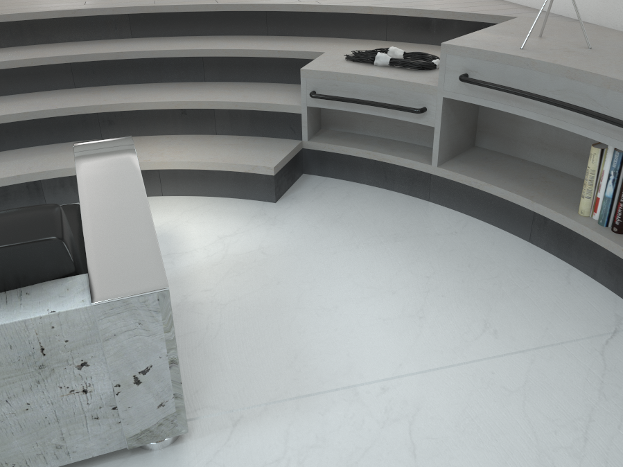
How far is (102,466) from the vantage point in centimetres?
150

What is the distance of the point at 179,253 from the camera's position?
238 cm

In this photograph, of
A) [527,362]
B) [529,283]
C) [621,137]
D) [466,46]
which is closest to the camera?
[527,362]

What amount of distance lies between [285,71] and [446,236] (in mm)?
1303

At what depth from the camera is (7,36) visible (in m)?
3.31

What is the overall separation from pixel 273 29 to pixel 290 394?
7.73 feet

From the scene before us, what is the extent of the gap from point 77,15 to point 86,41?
14cm

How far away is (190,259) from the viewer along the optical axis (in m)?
2.34

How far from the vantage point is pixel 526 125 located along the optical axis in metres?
2.63

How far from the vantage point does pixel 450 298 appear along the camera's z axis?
2.09 m

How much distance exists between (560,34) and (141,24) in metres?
2.23

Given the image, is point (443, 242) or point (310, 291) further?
point (443, 242)

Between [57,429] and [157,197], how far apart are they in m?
1.58

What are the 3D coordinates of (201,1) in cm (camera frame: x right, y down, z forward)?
(-63, -133, 349)

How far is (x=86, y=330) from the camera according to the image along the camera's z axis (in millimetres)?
1227

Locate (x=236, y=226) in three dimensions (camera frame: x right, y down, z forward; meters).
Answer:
(-0.31, -0.03, 2.57)

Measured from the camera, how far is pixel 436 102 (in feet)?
8.26

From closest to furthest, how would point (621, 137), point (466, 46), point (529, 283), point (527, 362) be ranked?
1. point (527, 362)
2. point (621, 137)
3. point (529, 283)
4. point (466, 46)

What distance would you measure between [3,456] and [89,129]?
6.41 ft

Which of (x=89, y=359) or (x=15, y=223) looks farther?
(x=89, y=359)

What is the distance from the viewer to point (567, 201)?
7.64 ft

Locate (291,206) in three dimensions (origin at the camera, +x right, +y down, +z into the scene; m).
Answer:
(-0.09, -0.12, 2.72)

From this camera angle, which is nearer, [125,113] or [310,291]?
[310,291]
